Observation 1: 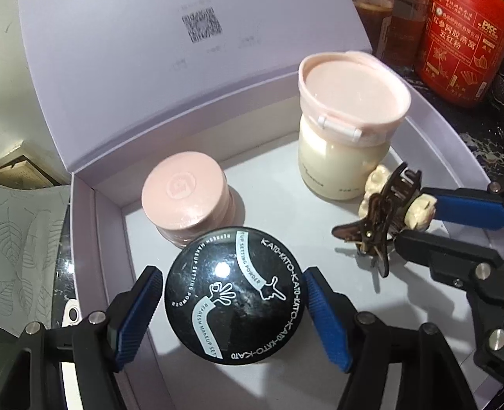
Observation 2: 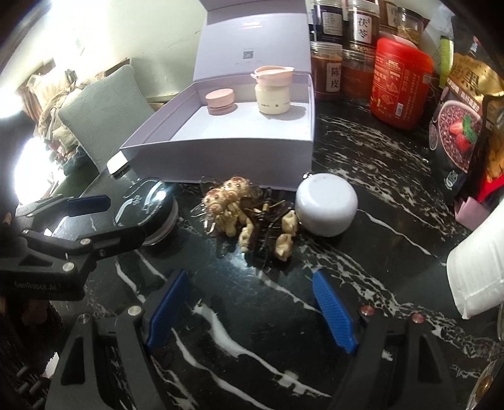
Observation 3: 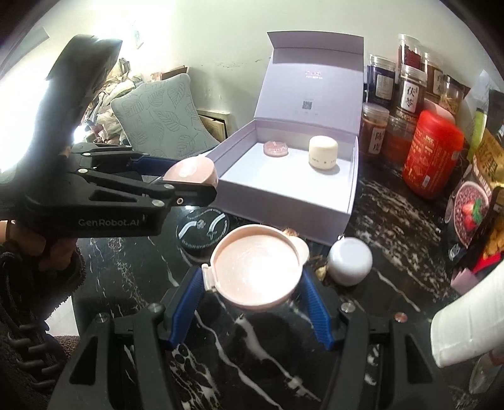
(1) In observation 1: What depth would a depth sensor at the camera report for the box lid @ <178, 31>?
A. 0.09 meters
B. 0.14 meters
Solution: A
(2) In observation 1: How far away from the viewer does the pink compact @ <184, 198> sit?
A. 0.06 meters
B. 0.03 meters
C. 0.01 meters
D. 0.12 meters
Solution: D
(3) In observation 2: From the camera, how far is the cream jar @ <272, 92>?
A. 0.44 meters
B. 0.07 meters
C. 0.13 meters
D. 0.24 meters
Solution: D
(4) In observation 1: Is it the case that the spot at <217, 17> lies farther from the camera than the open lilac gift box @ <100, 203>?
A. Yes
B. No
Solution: B
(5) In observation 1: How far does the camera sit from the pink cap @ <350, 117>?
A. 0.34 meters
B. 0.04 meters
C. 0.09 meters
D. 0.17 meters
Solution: C
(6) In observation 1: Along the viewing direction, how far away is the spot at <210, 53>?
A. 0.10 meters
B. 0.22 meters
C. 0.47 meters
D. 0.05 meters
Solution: A
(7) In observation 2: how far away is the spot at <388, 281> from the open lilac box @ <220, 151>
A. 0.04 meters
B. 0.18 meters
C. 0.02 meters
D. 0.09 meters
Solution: B
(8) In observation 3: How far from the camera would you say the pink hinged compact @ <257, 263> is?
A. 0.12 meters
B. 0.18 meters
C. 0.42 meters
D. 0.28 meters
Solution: A
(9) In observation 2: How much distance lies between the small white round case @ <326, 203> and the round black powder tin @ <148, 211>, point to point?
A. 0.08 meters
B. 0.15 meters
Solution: B
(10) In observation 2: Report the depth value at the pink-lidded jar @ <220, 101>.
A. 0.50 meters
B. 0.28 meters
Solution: B
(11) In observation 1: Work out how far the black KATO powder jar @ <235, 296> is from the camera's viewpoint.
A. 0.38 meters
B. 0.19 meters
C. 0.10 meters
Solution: C
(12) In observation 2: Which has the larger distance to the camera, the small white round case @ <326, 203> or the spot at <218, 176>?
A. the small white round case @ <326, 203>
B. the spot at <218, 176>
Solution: B
